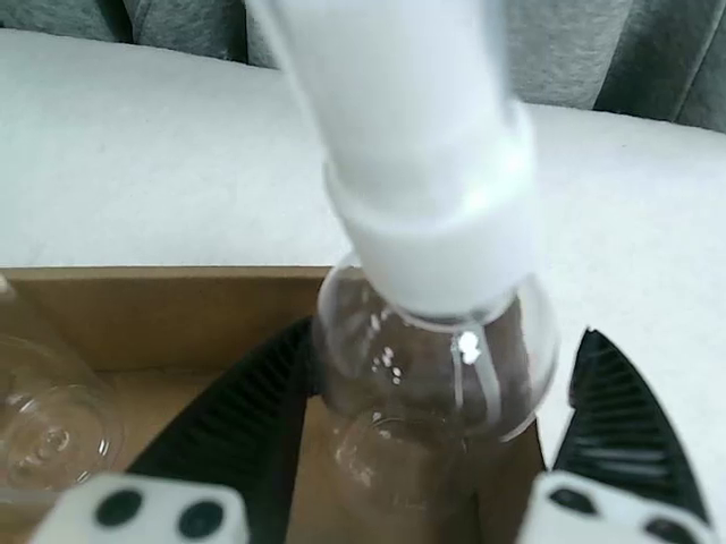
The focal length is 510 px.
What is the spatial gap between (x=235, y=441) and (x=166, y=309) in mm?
60

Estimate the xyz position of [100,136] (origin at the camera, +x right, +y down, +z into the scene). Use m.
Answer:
(-0.135, -0.067, 0.252)

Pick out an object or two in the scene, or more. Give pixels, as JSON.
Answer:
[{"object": "capped bottle", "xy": [437, 374]}]

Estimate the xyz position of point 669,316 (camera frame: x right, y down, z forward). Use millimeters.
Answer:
(114, 17, 199)

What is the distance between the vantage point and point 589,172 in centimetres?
25.1

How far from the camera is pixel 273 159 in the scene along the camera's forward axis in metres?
0.247

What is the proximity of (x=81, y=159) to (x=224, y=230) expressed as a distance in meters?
0.086

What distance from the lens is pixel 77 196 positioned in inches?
8.89

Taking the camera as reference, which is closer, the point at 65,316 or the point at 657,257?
the point at 65,316

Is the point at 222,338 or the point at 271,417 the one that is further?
the point at 222,338

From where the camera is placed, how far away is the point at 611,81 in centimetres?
29.9

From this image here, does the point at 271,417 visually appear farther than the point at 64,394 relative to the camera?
No

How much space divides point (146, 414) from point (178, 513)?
10.2 centimetres

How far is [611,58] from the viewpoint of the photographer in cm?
26.9

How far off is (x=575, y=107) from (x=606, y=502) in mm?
256

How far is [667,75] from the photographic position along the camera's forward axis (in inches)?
11.74

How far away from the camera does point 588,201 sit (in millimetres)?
239

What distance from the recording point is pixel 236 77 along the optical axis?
0.949ft
